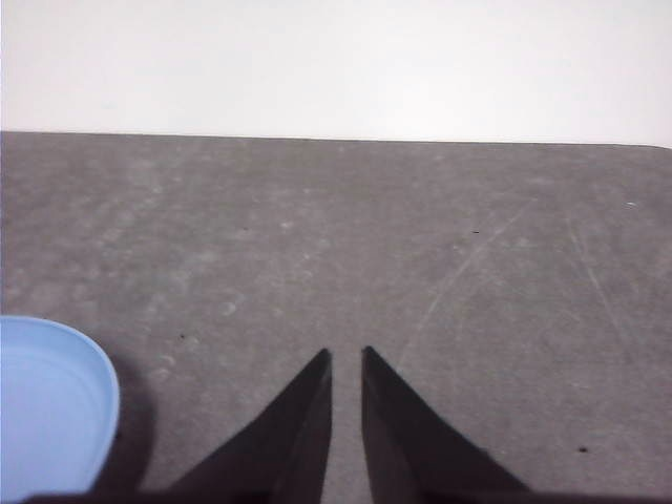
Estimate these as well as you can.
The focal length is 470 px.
Give the depth of the plate at <47, 403> relative to the camera.
Looking through the camera, the plate at <47, 403> is about 27 cm away.
Give me the depth of the point at <273, 222>.
The z-distance from the camera to the point at <273, 222> is 47 cm.
If you measured straight from the point at <488, 268> to the plate at <47, 403> with a ruler, what would you get?
distance from the point at <488, 268> to the plate at <47, 403> is roughly 33 cm
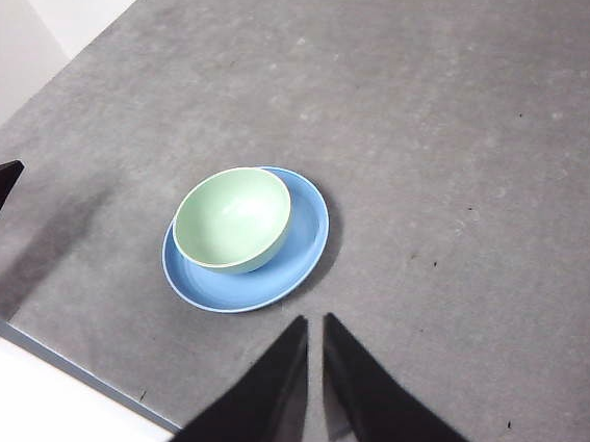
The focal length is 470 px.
Give the depth of the plate at <296, 256> relative to the camera.
Looking through the camera, the plate at <296, 256> is about 53 cm away.
Give me the depth of the point at <17, 120>.
The z-distance from the camera to the point at <17, 120> is 83 cm.
If you measured straight from the bowl at <233, 221> to the plate at <296, 256> with a ruler, what would you get?
distance from the bowl at <233, 221> to the plate at <296, 256> is roughly 9 cm
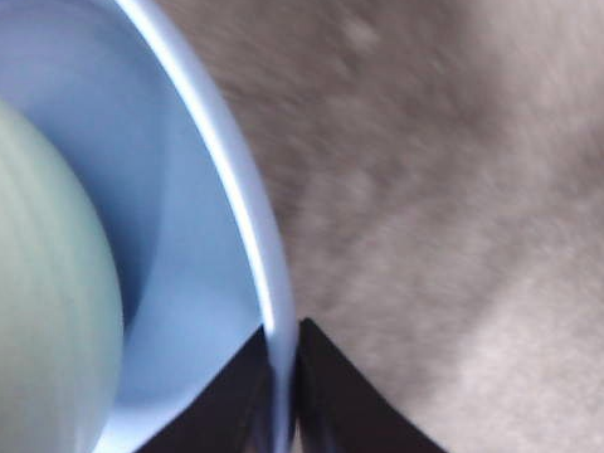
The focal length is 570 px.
Give the depth of the point at <300, 386> relative to the camera.
Looking through the camera, the point at <300, 386> is about 11 cm away.
Give me the depth of the point at <400, 233>.
The z-distance from the camera to the point at <400, 233> is 16 cm.
If you measured straight from the point at <400, 233> to the point at <300, 386> with a ruler, what would you get?
distance from the point at <400, 233> to the point at <300, 386> is roughly 6 cm
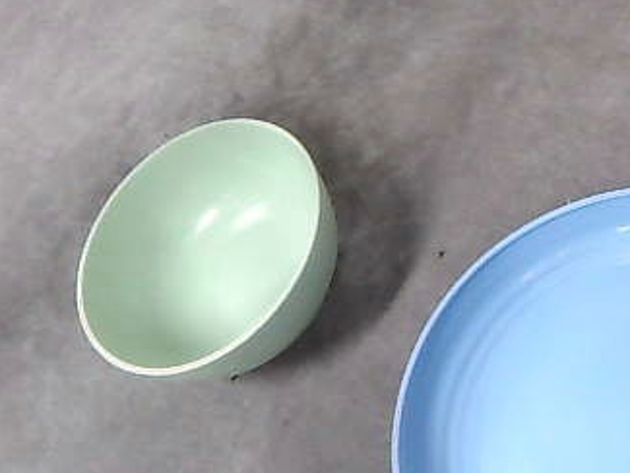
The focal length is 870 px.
Give the depth of the point at <86, 223> relative to the camera.
Looking through the camera, the point at <86, 223> is about 56 cm away.
Give me the depth of the bowl at <208, 247>.
The z-distance from the camera to the bowl at <208, 247> is 48 cm.
If you measured straight from the point at <371, 415> to the bowl at <208, 247> with a ruler, what would you get?
distance from the point at <371, 415> to the bowl at <208, 247> is roughly 14 cm
